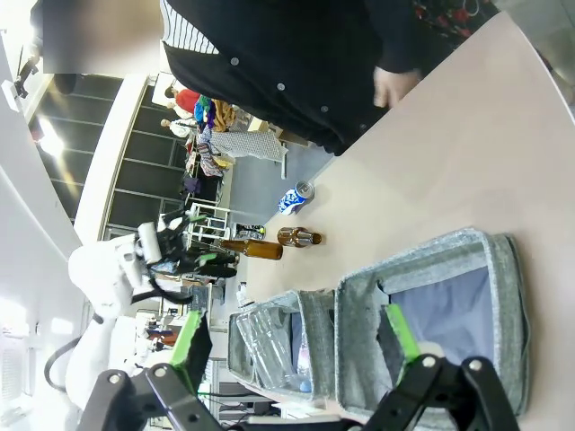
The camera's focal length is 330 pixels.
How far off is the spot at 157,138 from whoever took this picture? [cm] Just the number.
621.9
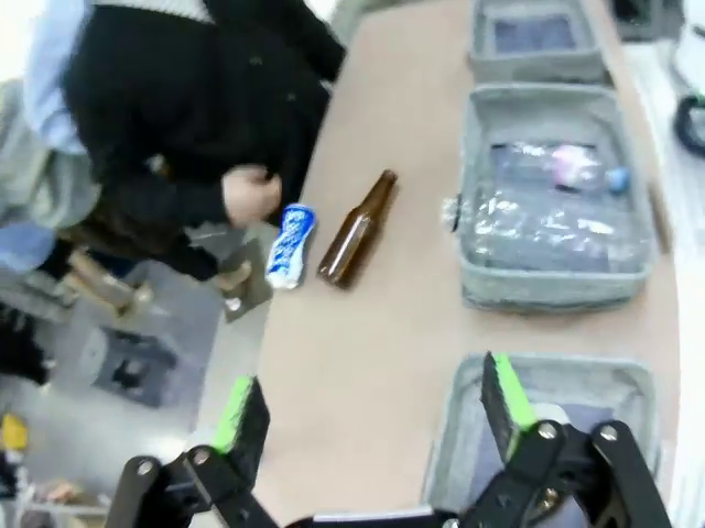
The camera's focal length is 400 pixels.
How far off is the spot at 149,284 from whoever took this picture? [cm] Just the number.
233.3
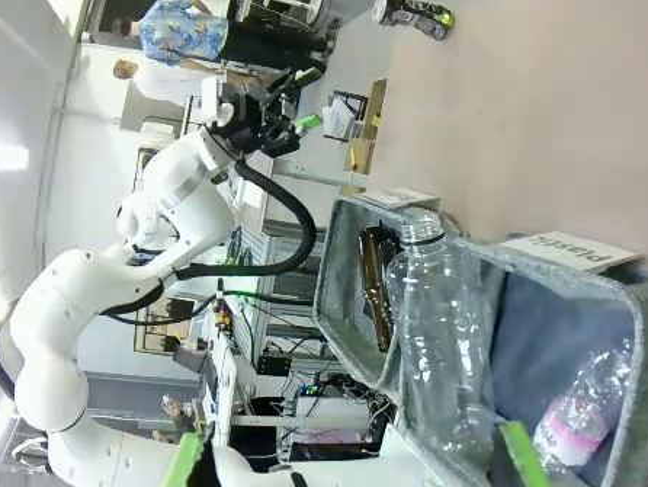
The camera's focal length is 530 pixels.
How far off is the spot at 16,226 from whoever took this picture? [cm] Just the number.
400.0
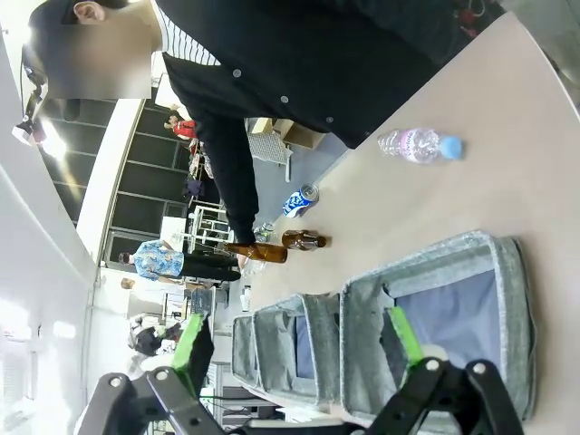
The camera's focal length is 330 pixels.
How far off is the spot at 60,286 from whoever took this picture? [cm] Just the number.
339.6
